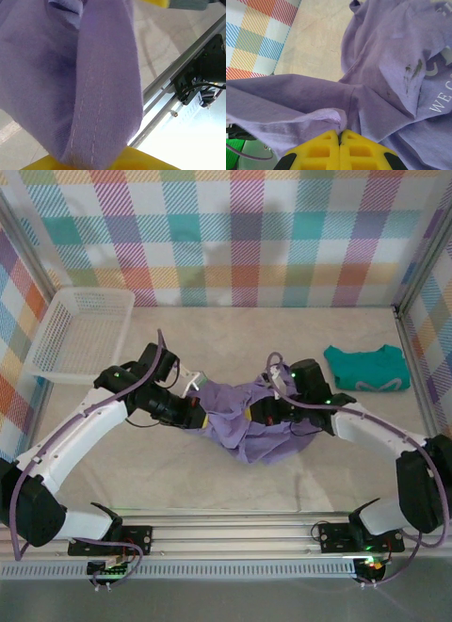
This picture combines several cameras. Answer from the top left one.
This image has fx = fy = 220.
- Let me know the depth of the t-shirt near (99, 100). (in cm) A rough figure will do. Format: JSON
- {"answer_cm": 7}
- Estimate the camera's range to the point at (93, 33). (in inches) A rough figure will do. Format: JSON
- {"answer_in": 3}
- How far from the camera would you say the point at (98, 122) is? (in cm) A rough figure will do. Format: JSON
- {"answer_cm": 6}
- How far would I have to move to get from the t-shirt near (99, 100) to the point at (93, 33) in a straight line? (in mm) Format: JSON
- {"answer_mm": 26}
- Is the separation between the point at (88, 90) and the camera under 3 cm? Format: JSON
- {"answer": false}
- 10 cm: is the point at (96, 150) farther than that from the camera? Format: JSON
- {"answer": false}
